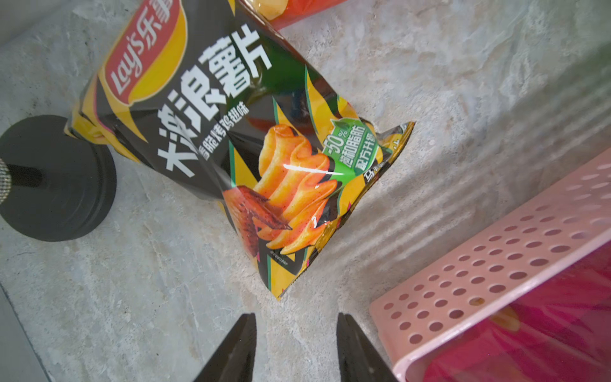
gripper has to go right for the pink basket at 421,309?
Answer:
yes
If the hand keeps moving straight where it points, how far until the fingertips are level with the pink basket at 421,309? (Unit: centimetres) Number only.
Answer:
4.0
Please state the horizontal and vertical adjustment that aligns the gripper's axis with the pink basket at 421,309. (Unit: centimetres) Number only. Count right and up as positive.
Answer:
[8.8, -4.6]
